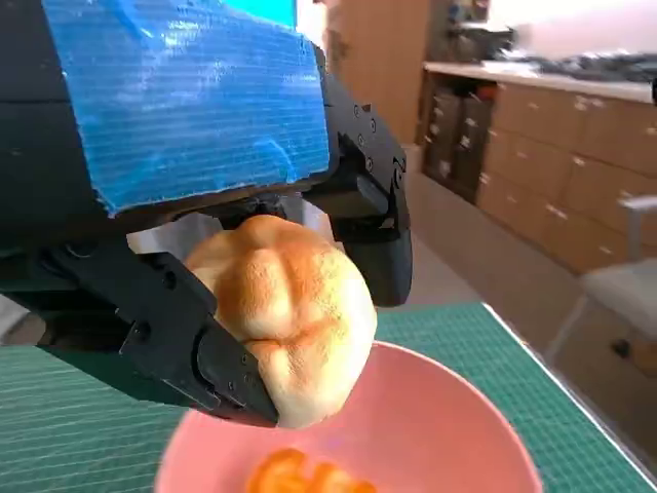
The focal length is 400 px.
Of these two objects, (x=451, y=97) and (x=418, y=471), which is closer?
(x=418, y=471)

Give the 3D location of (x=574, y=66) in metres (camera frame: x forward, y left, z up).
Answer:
(2.320, -1.439, 1.065)

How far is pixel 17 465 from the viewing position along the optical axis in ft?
1.01

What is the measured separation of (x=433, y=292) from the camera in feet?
6.44

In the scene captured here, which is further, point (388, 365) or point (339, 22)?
point (339, 22)

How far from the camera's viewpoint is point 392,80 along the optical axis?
3.45 metres

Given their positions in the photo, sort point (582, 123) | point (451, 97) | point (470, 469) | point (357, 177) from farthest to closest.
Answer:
1. point (451, 97)
2. point (582, 123)
3. point (470, 469)
4. point (357, 177)

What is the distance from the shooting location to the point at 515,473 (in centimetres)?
22.2

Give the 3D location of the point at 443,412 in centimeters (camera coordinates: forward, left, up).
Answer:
(28.4, -8.3, -11.6)

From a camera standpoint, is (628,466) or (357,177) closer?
(357,177)

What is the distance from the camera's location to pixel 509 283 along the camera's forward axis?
6.678 ft

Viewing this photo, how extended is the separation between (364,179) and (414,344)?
0.36m

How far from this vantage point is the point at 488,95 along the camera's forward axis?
110.43 inches

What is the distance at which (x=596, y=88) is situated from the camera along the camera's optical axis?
197.4cm

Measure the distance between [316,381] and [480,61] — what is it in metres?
3.39

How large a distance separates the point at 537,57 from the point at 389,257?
307.6 cm

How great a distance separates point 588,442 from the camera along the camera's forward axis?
13.30 inches

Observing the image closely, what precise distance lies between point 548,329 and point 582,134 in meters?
1.06

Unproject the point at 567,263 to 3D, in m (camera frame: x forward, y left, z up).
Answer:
(2.196, -1.319, -0.078)

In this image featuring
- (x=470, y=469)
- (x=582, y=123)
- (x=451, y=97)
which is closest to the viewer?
(x=470, y=469)

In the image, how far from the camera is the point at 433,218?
9.105 feet

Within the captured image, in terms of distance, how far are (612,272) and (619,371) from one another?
52.5 centimetres

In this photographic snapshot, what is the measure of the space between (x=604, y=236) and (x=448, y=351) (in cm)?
199.2
